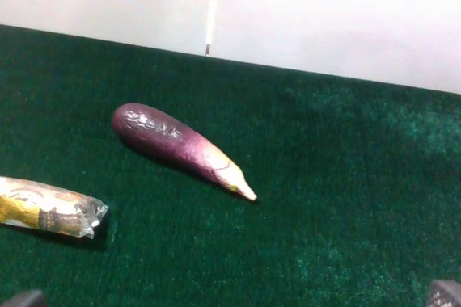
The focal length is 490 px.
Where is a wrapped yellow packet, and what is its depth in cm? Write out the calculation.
Position in the image: (31, 206)
Opposite edges: (29, 228), (38, 182)
Size in the image = √((38 - 29)² + (228 - 182)²) = 47 px
Actual size ≈ 4.3 cm
Distance from the camera = focal length · actual size / size in the image = 490 · 4.3 / 47 = 44.8 cm
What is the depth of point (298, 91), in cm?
63.8
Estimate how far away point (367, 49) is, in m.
0.661
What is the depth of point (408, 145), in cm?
59.5
